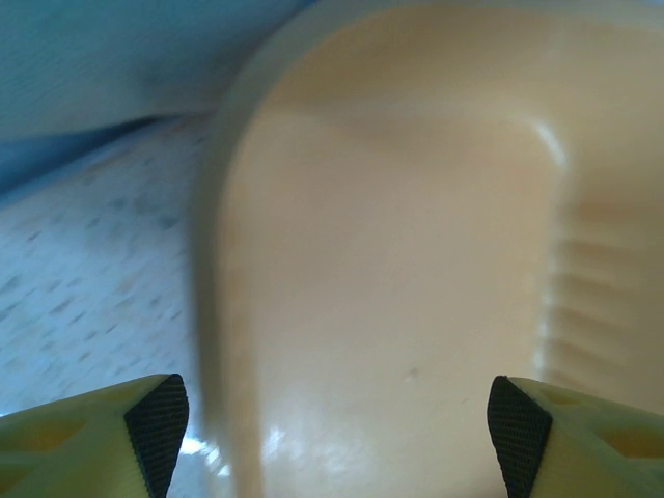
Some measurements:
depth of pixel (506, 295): 7 inches
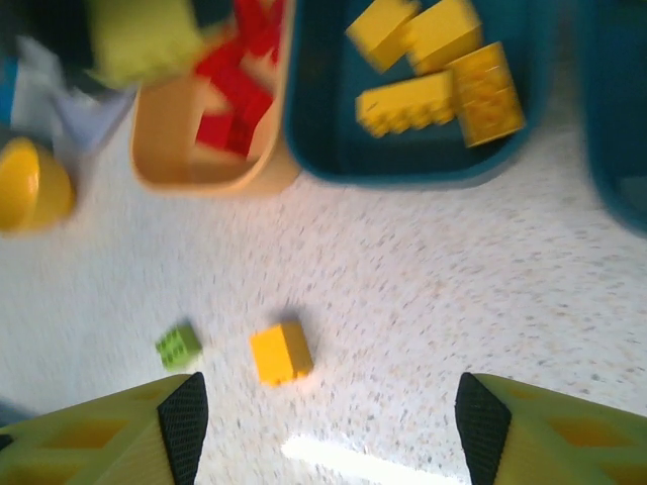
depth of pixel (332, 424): 12 inches
